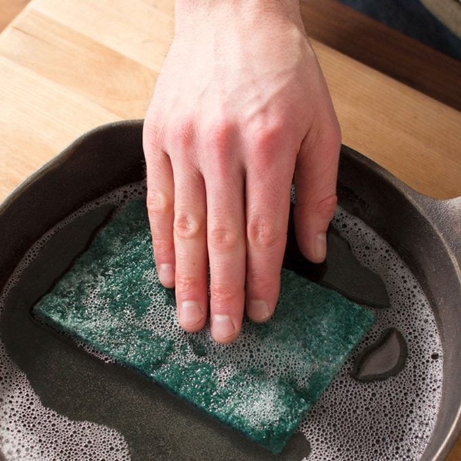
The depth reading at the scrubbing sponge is 52.9cm.
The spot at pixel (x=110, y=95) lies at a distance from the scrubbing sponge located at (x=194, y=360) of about 18.1cm.
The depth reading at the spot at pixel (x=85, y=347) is 54.0cm.
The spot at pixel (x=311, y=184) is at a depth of 52.5cm.
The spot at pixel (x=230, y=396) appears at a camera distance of 52.0cm.
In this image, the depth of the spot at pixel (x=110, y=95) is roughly 61.7cm.
